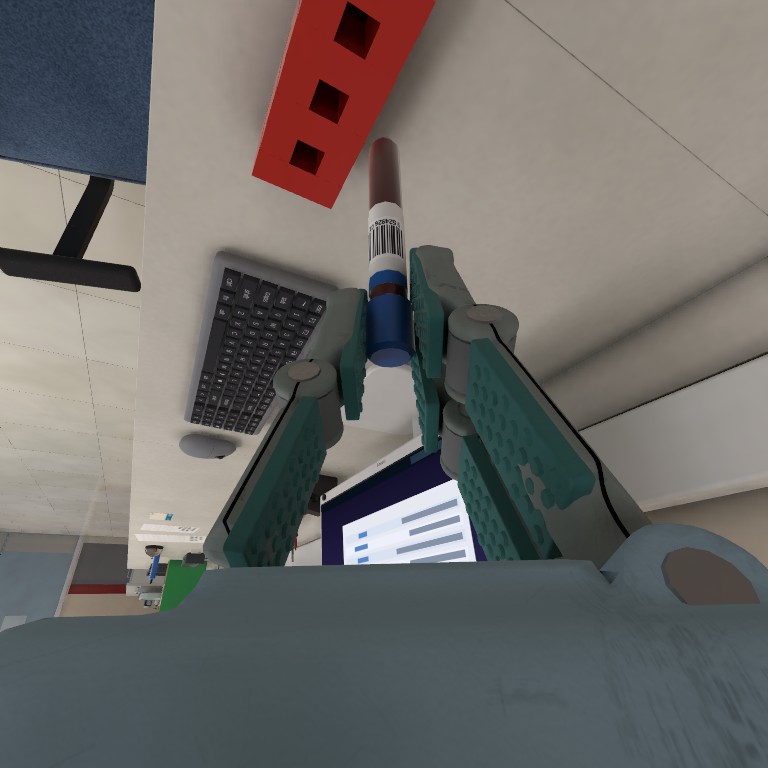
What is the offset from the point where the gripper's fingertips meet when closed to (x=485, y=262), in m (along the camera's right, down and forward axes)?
(0.107, -0.115, 0.311)

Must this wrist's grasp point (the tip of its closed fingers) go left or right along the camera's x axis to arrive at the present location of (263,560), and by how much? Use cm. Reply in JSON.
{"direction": "left", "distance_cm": 2.1}

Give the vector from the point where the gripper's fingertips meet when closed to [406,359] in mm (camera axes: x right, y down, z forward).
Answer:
(5, 8, -2)

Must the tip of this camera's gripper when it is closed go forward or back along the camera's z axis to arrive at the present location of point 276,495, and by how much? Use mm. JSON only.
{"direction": "back", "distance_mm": 60}

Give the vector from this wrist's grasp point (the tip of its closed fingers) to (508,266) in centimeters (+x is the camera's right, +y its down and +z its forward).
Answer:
(13.3, -11.2, 31.7)

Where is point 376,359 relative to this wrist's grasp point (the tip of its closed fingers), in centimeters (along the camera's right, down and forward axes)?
(-0.4, 0.8, -0.2)

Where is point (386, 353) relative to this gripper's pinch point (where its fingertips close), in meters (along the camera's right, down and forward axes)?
(-0.001, 0.006, -0.005)

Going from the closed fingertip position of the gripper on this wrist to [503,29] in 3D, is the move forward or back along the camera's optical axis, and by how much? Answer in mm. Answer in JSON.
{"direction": "forward", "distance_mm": 134}

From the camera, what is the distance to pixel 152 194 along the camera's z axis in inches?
14.20

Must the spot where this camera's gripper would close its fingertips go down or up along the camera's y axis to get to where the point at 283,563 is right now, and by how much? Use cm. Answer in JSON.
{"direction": "down", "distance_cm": 4.8}

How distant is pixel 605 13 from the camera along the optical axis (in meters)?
0.26

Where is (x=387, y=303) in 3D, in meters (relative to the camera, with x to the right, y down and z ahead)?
(0.001, -0.025, 0.126)

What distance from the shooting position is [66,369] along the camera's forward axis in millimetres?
2298

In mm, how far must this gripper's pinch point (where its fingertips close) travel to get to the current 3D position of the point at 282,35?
256

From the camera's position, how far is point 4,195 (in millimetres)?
1352

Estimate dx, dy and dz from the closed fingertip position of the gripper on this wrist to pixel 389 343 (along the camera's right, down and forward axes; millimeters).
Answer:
(0, 3, -9)

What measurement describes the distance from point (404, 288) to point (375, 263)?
1.3 cm

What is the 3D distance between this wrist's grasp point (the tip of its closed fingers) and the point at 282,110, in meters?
0.21

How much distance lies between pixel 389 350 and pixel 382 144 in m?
0.09
